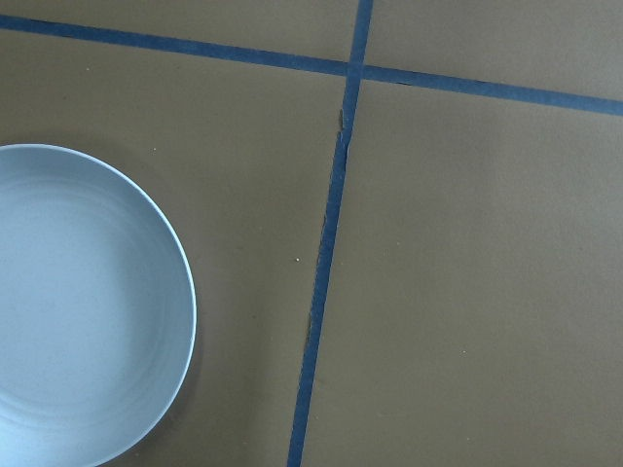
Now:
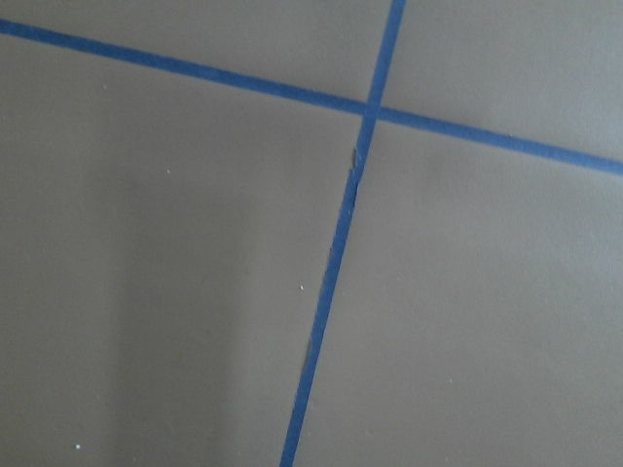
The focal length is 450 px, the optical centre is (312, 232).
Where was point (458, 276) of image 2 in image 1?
[463, 235]
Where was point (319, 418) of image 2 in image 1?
[327, 400]
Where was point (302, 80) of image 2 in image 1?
[282, 45]
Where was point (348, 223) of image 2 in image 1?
[341, 187]
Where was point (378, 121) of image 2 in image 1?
[362, 80]
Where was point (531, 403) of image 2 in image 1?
[557, 369]
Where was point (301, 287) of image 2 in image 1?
[296, 258]
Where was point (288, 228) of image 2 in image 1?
[279, 197]
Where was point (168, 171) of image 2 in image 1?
[153, 148]
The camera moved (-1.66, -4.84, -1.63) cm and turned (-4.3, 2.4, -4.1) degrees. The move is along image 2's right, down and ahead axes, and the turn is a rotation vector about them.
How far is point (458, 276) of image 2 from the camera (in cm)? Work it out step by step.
In image 1: (463, 235)
Lens distortion: small
With the camera's turn undone = (463, 235) rotated by (4.3, -2.4, 4.1) degrees = (443, 211)
Parallax in y = 211 − 276 = -65 px
Pixels from centre = 211 − 232 = -21 px
Depth = (focal length × move down − pixels from centre × move ahead) ÷ parallax = (450 × (-4.84) − (-21) × (-1.63)) ÷ (-65) = (-2178 − 34.23) ÷ (-65) = -2212.23 ÷ (-65) = 34.0 cm
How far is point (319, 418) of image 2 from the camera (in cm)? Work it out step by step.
In image 1: (327, 400)
Lens distortion: small
With the camera's turn undone = (327, 400) rotated by (4.3, -2.4, 4.1) degrees = (297, 362)
Parallax in y = 362 − 418 = -56 px
Pixels from centre = 362 − 232 = 130 px
Depth = (focal length × move down − pixels from centre × move ahead) ÷ parallax = (450 × (-4.84) − 130 × (-1.63)) ÷ (-56) = (-2178 − (-211.9)) ÷ (-56) = -1966.1 ÷ (-56) = 35.1 cm
